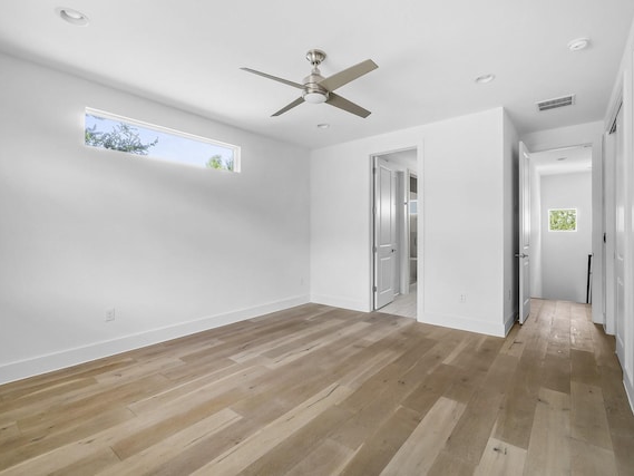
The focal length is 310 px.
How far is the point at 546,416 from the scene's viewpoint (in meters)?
2.04

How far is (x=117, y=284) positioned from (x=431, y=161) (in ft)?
13.2

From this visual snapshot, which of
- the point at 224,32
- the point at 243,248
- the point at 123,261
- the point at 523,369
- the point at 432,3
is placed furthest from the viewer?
the point at 243,248

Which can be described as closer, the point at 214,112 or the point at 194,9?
the point at 194,9

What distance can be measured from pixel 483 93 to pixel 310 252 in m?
3.48

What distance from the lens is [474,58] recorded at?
2.58 metres

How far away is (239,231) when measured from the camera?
4.42 metres

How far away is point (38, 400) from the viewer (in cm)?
239

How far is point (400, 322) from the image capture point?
13.9 ft

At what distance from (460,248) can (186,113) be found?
3820mm

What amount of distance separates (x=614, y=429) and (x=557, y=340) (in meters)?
1.84

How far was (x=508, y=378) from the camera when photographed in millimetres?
2584

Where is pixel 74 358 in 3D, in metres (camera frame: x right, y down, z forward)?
(-2.29, 1.14, 3.00)

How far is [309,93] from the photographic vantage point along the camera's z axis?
2441 millimetres

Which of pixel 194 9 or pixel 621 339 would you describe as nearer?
pixel 194 9

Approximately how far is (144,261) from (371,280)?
3124 mm

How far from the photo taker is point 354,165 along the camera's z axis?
4983 mm

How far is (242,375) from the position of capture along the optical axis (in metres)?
2.76

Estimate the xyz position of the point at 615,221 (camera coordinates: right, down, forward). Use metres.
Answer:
(3.20, -0.18, 3.22)

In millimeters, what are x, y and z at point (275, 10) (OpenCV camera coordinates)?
(-271, -1510, 2072)

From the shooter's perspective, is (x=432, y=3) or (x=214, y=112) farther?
(x=214, y=112)

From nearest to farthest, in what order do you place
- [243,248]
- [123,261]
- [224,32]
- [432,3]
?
1. [432,3]
2. [224,32]
3. [123,261]
4. [243,248]

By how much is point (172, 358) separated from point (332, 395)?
68.8 inches
